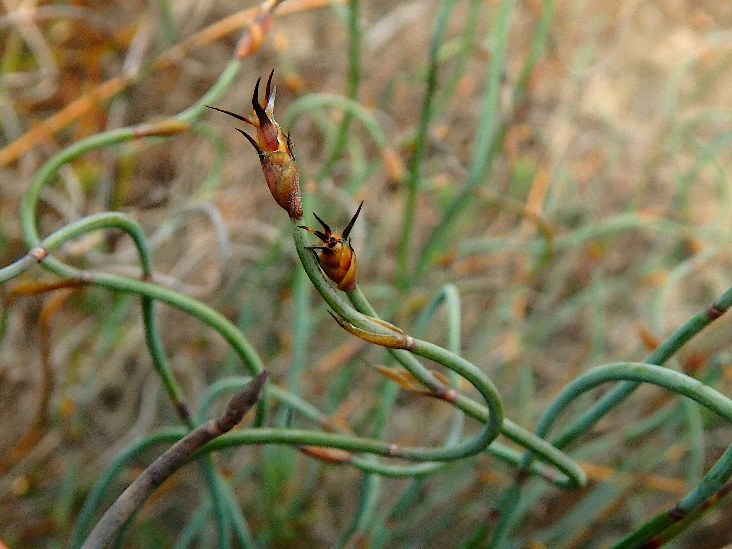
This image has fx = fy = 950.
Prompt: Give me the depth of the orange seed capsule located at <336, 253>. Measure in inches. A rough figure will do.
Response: 4 inches

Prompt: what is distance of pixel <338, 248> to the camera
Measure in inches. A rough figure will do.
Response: 4 inches

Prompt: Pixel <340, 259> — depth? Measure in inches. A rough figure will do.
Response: 4 inches

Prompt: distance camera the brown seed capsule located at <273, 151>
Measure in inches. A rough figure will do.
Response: 4 inches

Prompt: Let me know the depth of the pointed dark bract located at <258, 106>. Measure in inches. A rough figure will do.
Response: 4 inches

